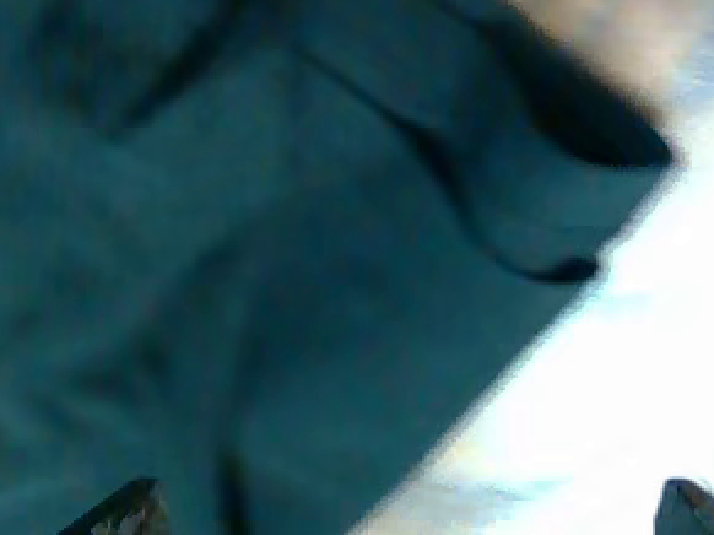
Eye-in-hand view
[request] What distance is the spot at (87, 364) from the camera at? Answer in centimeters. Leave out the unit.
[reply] 23.1
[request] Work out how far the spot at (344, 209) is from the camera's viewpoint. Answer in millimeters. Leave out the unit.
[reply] 185
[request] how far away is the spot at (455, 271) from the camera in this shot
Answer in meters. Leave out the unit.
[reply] 0.182
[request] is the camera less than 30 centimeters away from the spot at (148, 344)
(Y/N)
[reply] Y
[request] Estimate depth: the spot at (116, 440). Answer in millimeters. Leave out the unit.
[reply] 238
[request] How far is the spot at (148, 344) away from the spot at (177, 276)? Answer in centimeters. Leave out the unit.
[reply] 2.4
